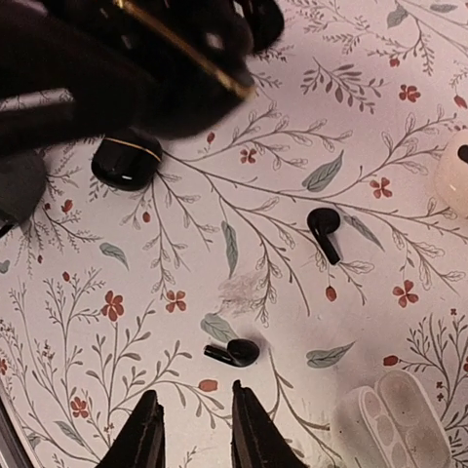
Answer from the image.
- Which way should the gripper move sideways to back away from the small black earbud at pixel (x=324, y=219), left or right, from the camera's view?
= left
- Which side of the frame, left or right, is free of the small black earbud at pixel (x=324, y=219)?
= left
